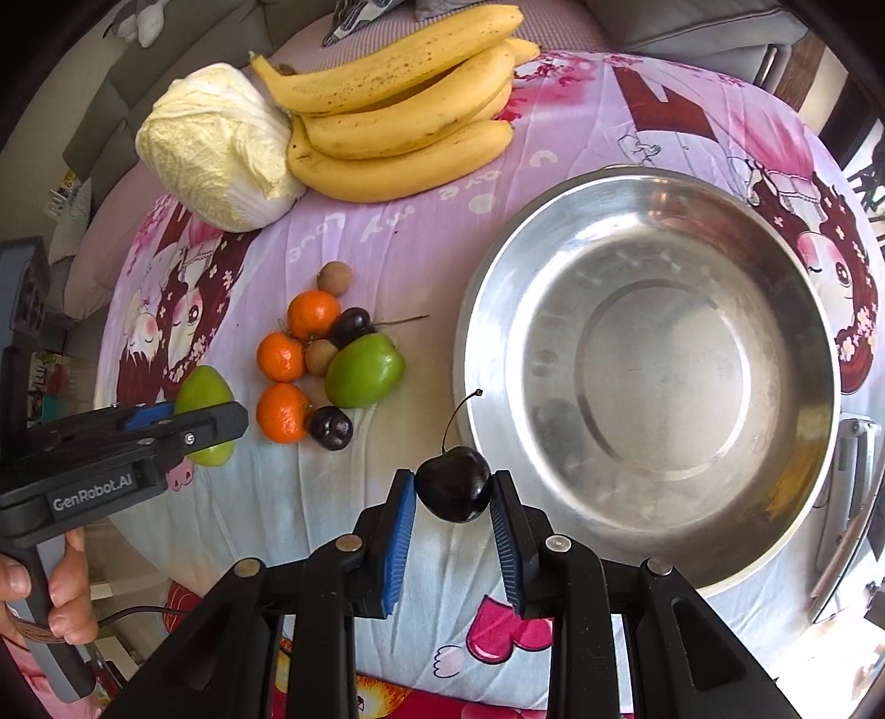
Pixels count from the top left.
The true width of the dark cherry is 3 cm.
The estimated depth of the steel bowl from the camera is 16 cm.
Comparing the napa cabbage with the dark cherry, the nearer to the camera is the dark cherry.
